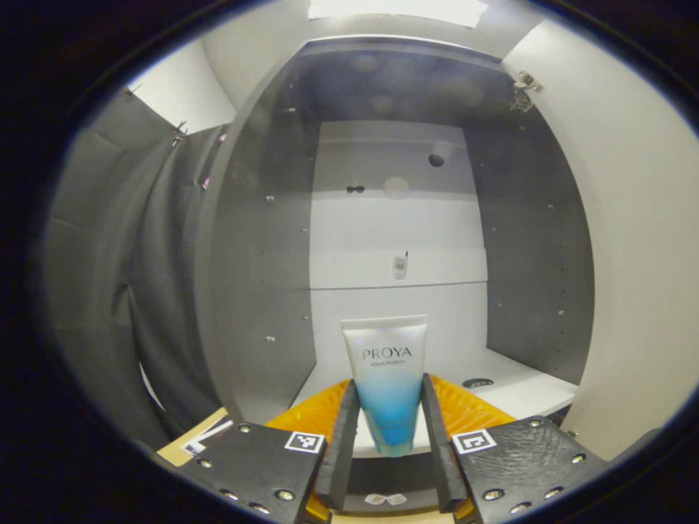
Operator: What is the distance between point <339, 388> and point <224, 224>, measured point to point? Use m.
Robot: about 0.19 metres
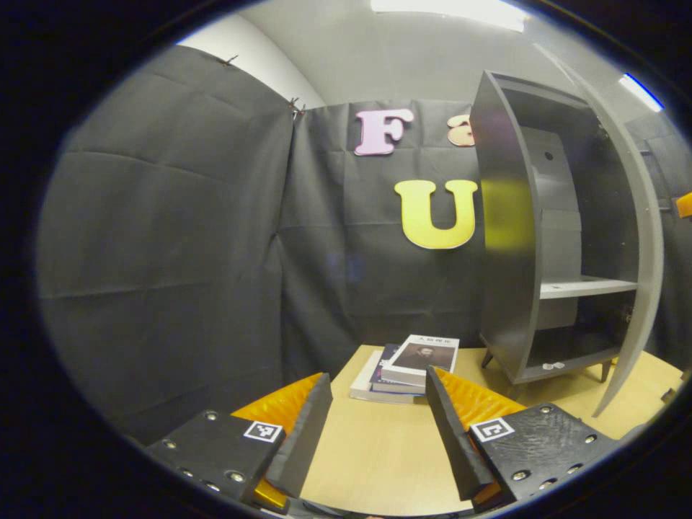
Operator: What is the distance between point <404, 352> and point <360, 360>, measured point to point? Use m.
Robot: about 0.07 metres
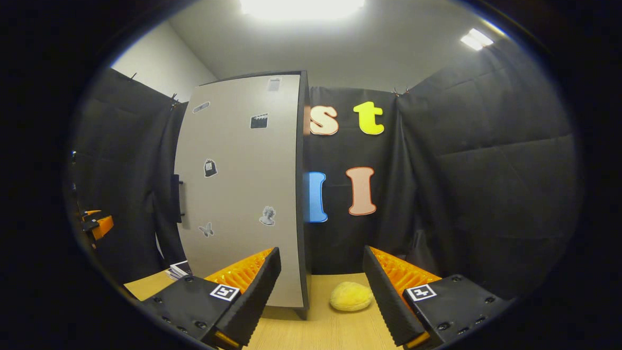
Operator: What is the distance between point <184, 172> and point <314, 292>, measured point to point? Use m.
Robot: about 0.72 metres
